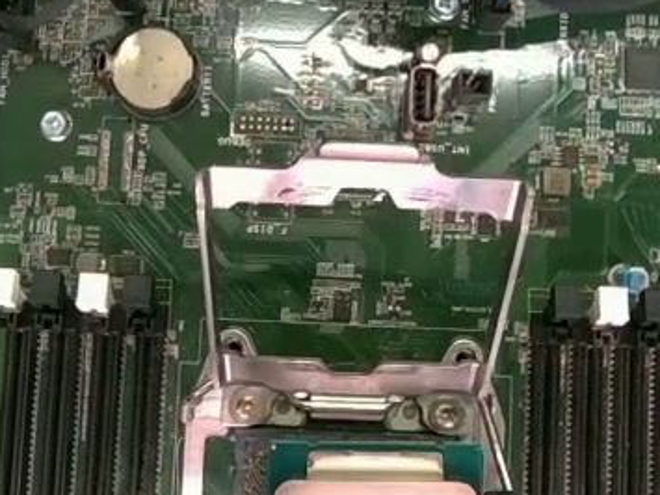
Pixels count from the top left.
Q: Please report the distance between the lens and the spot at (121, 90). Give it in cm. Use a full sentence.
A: The distance from the camera to the spot at (121, 90) comes out to 17.5cm.
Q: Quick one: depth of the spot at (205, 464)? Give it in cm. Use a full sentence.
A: Along the camera's viewing axis, the spot at (205, 464) is 17.4cm out.
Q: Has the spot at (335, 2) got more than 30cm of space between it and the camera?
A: no
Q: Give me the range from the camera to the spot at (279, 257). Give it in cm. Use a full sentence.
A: Looking through the camera, the spot at (279, 257) is about 18.0cm away.
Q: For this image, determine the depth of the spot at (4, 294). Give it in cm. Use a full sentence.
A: The distance from the camera to the spot at (4, 294) is 16.0cm.
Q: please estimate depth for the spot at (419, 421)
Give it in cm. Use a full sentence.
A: From the viewpoint of this photo, the spot at (419, 421) is 17.3cm away.
